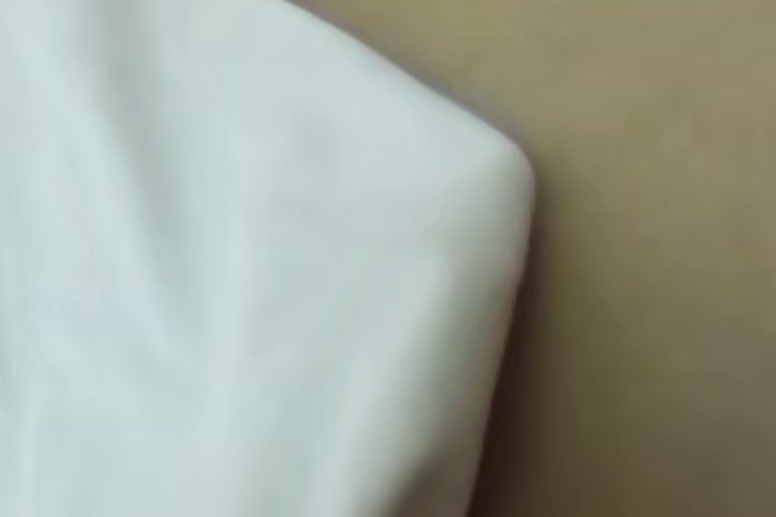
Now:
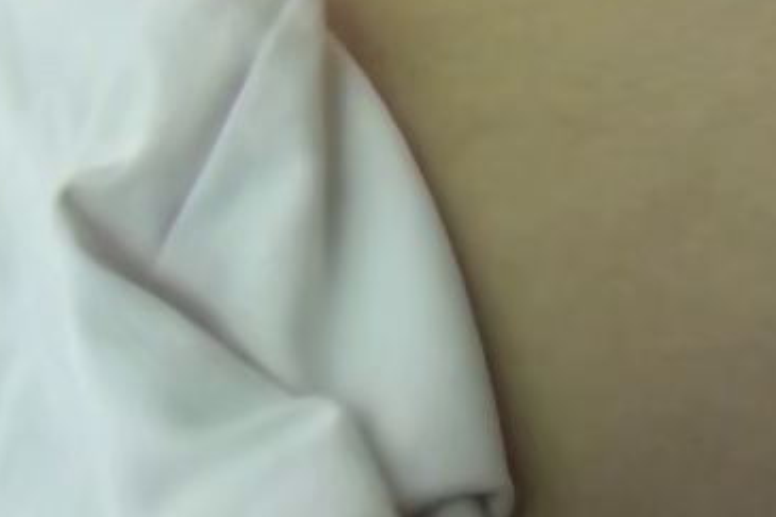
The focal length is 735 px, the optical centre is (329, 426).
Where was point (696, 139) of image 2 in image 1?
[664, 59]
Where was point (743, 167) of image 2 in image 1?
[706, 79]
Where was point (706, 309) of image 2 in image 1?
[673, 201]
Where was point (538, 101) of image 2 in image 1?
[523, 37]
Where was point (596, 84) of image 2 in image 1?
[575, 19]
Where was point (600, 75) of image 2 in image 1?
[579, 12]
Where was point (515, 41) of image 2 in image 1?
out of view
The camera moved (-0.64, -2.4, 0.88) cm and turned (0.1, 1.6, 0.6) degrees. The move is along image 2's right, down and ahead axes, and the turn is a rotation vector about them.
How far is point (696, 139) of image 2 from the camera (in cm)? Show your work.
Match in image 1: (664, 59)
Lens distortion: too large to triangulate
Estimated depth: about 13.6 cm
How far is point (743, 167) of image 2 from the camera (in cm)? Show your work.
Match in image 1: (706, 79)
Lens distortion: too large to triangulate
Estimated depth: about 12.7 cm
